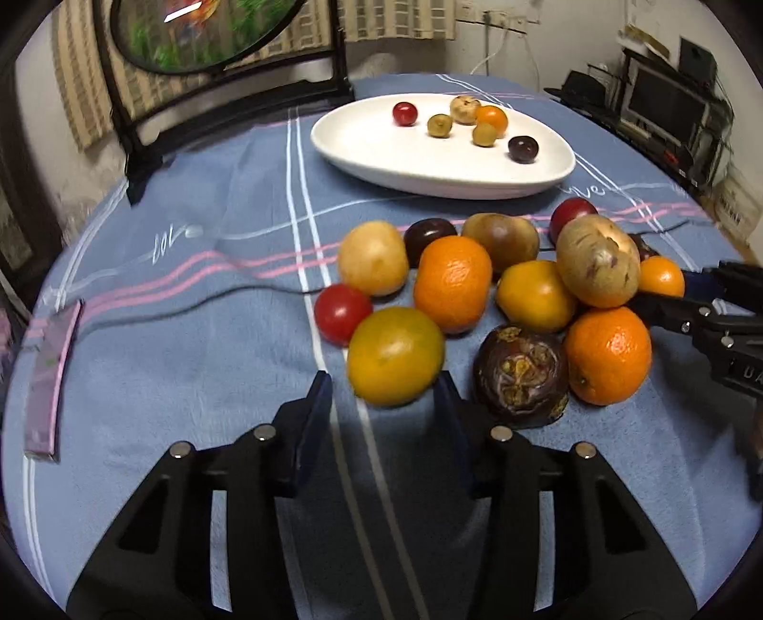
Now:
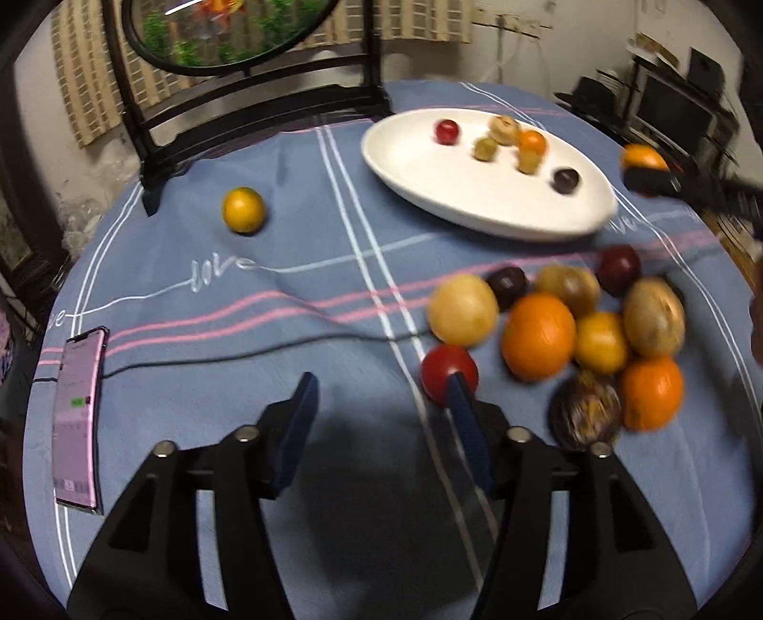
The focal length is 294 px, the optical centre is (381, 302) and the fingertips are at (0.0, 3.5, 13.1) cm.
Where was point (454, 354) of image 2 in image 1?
[346, 294]
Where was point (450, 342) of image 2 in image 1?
[348, 284]
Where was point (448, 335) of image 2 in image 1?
[347, 277]
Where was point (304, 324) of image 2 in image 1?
[227, 278]
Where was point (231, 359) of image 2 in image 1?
[171, 315]
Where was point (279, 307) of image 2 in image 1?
[209, 265]
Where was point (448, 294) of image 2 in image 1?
[352, 238]
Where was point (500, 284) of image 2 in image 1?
[424, 237]
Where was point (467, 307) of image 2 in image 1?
[367, 249]
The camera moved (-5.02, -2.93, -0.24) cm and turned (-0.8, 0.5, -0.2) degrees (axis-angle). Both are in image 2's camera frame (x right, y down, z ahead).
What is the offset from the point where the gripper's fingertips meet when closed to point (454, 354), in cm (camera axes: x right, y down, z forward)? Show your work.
In image 1: (346, 294)
Lens distortion: small
Corrected for the turn = (346, 294) rotated by (0.8, -0.5, 0.2) degrees = (343, 290)
Parallax in x = 343 - 454 = -111 px
Pixels from centre = 343 - 381 = -38 px
Depth = (focal length * move right - pixels from centre * move ahead) / parallax = (294 * (-5.02) - (-38) * (-0.24)) / (-111) = (-1475.88 - 9.12) / (-111) = -1485 / (-111) = 13.4 cm
Right of the camera ~ 3.5 cm
Down from the camera ~ 2.4 cm
Offset = (right, down, depth) - fingertips = (3.5, 2.4, 13.4) - (0.0, 3.5, 13.1) = (3.5, -1.1, 0.3) cm
Between the fingers? maybe
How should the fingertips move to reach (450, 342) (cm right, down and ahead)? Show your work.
In image 1: (348, 284)
Lens distortion: small
Corrected for the turn = (348, 284) rotated by (0.8, -0.5, 0.2) degrees = (345, 280)
Parallax in x = 345 - 450 = -105 px
Pixels from centre = 345 - 381 = -36 px
Depth = (focal length * move right - pixels from centre * move ahead) / parallax = (294 * (-5.02) - (-36) * (-0.24)) / (-105) = (-1475.88 - 8.64) / (-105) = -1484.52 / (-105) = 14.1 cm
Right of the camera = (x - centre x) * depth / focal length = (450 - 381) * 14.1 / 294 = 3.3 cm
Down from the camera = (y - centre y) * depth / focal length = (342 - 302) * 14.1 / 294 = 1.9 cm
Offset = (right, down, depth) - fingertips = (3.3, 1.9, 14.1) - (0.0, 3.5, 13.1) = (3.3, -1.6, 1.0) cm
Between the fingers? maybe
